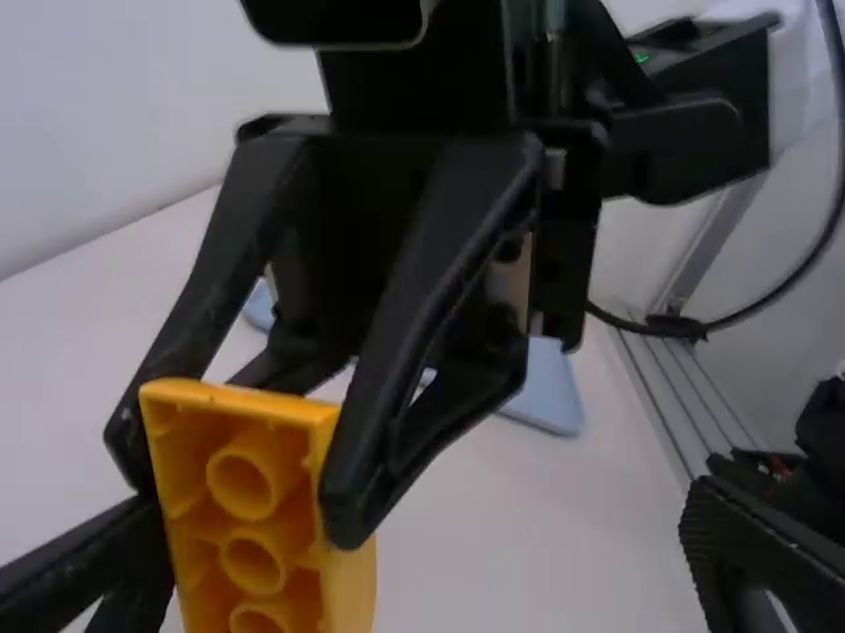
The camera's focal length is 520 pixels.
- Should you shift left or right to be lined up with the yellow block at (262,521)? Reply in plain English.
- To reach the yellow block at (262,521), the hand has to go left.
